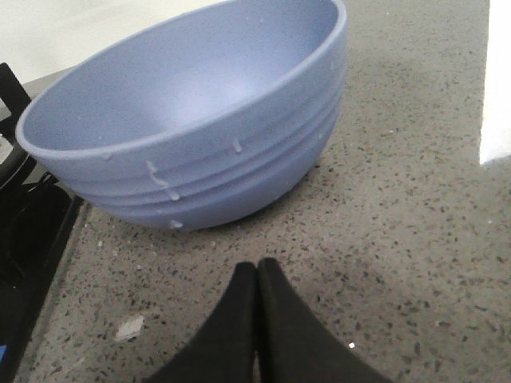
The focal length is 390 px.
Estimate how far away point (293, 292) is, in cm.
9.3
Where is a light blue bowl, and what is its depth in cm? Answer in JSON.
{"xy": [240, 69], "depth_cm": 24.3}
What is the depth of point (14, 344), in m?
0.164
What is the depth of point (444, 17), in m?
0.312
